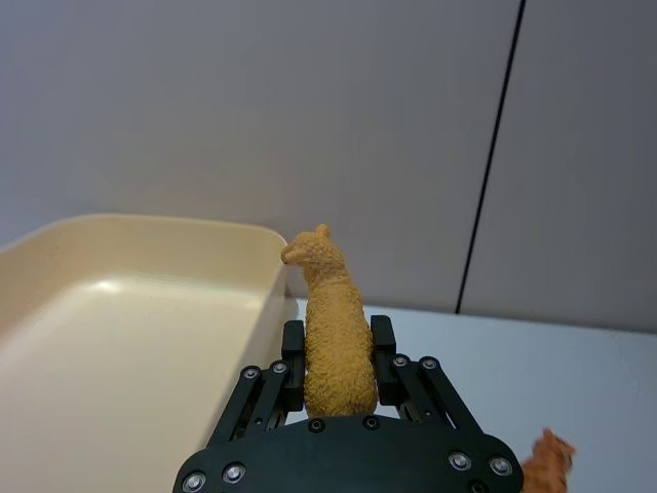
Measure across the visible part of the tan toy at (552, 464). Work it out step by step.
True size: about 2.2 cm
Edges: (529, 459), (570, 468)
Size in pixels = sqrt((570 - 529)^2 + (468 - 459)^2) = 42 px
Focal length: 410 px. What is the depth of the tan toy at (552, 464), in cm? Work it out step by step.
Distance = focal length * true size / size in pixels = 410 * 2.2 / 42 = 21.5 cm
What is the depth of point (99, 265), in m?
0.434
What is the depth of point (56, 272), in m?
0.402
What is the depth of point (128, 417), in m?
0.312
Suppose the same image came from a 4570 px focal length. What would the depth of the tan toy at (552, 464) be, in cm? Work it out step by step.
Distance = focal length * true size / size in pixels = 4570 * 2.2 / 42 = 239.4 cm
